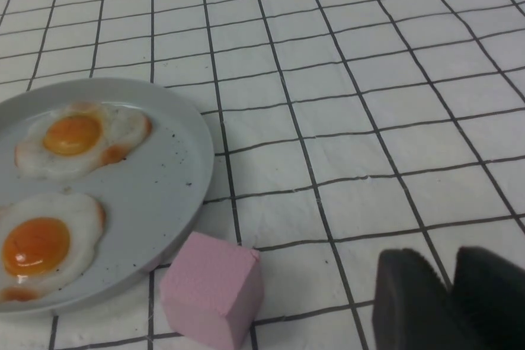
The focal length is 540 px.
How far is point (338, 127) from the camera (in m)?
0.343
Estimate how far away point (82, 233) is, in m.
0.297
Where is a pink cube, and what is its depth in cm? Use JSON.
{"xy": [211, 289], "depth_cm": 22.8}
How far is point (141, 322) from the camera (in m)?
0.261
